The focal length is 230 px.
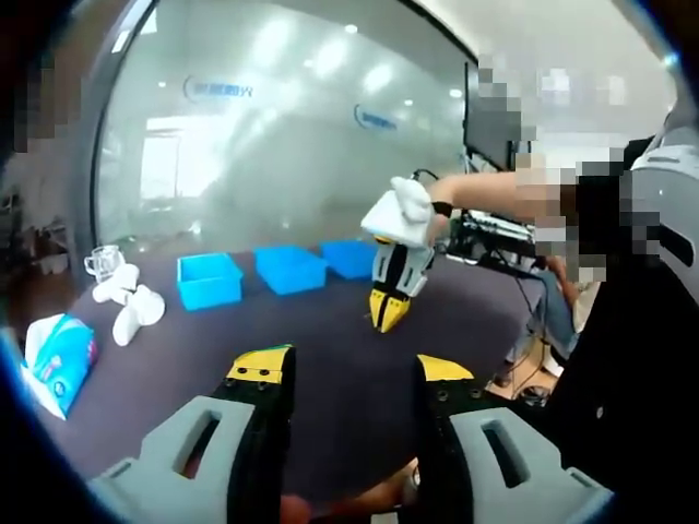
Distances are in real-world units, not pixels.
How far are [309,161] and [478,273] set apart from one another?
0.677 meters

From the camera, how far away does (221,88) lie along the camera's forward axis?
487 millimetres

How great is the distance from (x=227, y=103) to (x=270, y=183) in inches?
12.56

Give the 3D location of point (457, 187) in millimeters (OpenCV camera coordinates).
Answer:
(148, -101, 305)

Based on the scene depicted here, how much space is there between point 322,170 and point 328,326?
60.5 cm

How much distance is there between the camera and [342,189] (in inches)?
33.37

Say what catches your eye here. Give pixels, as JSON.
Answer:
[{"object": "glass mug", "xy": [101, 260]}, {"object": "teal tissue pack", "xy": [55, 355]}]

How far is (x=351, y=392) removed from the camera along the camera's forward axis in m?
0.217

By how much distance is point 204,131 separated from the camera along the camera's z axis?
0.512 meters

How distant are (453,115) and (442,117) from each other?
13.3cm

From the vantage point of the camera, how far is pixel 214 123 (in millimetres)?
522

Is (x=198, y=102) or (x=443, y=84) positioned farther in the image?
(x=443, y=84)

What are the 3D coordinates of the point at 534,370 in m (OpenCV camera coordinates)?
(1.169, 0.748, 1.032)

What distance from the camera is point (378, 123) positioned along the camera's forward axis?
2.790ft

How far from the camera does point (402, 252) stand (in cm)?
31.7

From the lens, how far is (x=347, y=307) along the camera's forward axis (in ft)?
1.374

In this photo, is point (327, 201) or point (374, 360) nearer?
point (374, 360)

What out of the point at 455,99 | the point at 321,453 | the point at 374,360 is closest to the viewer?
the point at 321,453
